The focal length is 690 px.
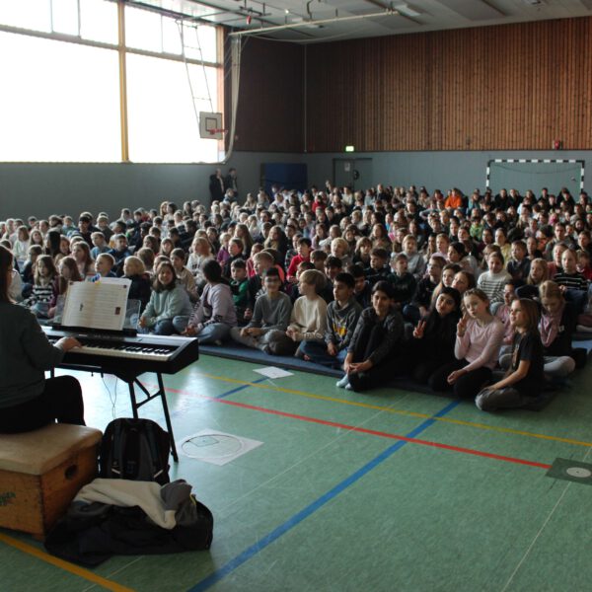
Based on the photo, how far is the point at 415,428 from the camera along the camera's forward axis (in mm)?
5555

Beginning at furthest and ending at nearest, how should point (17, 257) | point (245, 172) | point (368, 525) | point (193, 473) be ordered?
point (245, 172) → point (17, 257) → point (193, 473) → point (368, 525)

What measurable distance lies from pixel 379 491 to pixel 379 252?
511 cm

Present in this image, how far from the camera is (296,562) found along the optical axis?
142 inches

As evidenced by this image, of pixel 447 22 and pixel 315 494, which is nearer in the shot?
pixel 315 494

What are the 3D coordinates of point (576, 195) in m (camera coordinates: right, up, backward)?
(8.62, 3.08, -21.09)

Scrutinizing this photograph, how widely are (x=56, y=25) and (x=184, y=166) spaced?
590 centimetres

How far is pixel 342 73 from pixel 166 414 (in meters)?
22.6

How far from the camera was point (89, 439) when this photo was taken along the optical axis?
402cm

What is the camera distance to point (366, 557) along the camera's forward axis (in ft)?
11.9

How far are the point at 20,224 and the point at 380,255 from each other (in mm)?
9079

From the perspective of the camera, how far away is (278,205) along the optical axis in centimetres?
1867

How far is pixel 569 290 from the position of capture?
327 inches

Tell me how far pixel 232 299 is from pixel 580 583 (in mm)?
5779

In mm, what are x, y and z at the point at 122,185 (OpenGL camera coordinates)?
(-5108, 3246, -20266)

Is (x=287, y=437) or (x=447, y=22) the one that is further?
(x=447, y=22)

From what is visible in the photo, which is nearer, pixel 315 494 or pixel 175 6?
pixel 315 494

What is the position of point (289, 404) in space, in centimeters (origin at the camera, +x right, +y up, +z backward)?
(-6, -98, -621)

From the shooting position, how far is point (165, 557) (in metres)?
3.68

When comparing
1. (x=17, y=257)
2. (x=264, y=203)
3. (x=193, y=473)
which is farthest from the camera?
(x=264, y=203)

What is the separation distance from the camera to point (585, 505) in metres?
4.19

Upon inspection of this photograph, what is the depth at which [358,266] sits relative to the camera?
25.4 feet

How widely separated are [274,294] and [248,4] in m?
14.2
